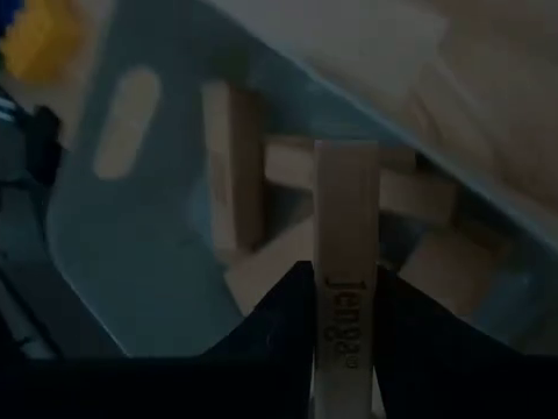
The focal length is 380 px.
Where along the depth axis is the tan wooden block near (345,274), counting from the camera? 8 cm
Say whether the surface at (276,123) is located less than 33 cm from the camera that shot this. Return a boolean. true
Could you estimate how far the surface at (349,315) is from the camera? 8 cm
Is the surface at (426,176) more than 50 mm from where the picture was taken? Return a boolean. true
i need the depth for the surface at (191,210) 24 cm
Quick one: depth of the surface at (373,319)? 9 cm
